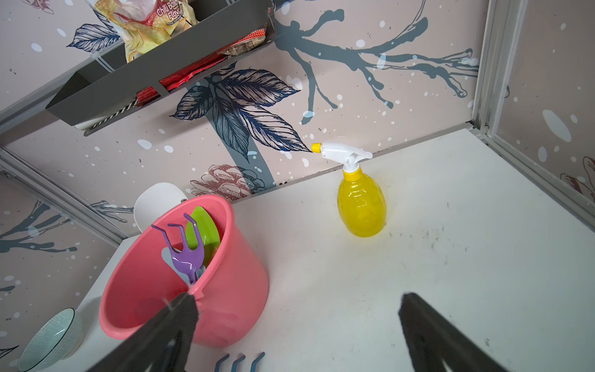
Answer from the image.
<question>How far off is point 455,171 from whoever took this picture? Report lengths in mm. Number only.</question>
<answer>438</answer>
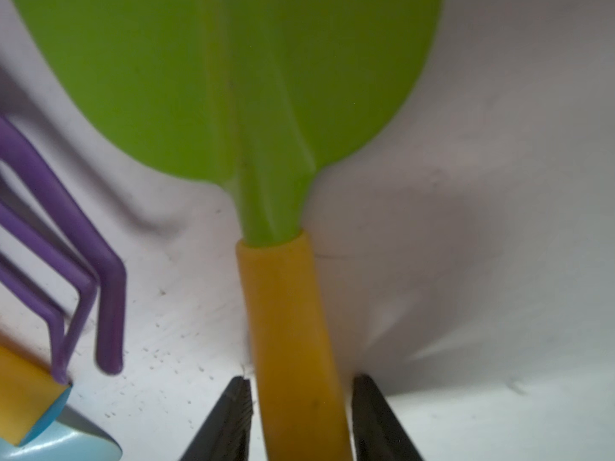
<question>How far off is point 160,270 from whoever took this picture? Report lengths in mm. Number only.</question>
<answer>89</answer>
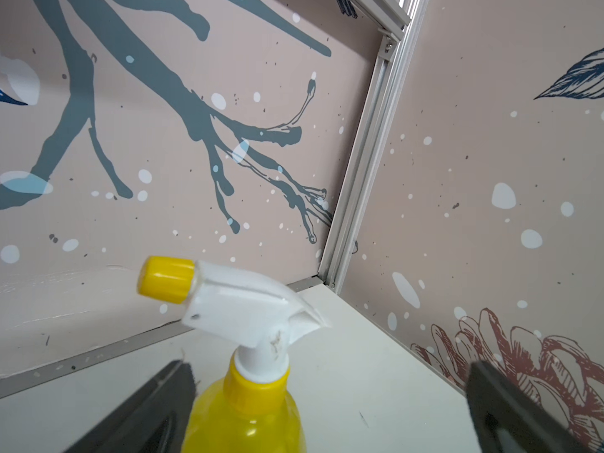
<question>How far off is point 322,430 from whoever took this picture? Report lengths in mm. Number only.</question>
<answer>273</answer>
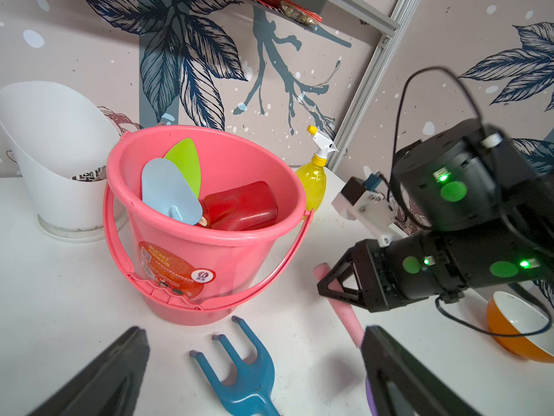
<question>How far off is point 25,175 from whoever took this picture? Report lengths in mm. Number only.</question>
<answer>255</answer>
